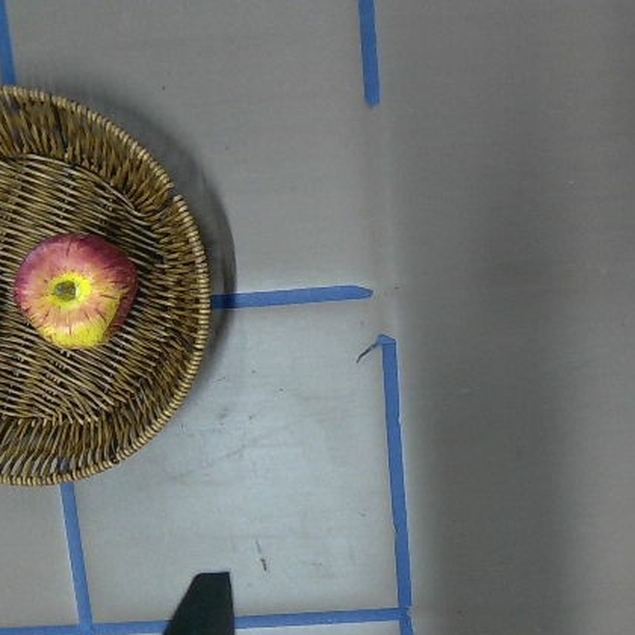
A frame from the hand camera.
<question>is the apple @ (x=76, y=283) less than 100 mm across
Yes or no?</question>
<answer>yes</answer>
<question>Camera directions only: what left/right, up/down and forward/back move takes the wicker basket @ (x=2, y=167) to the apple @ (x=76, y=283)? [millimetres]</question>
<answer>70 mm to the right / 83 mm down / 47 mm back</answer>
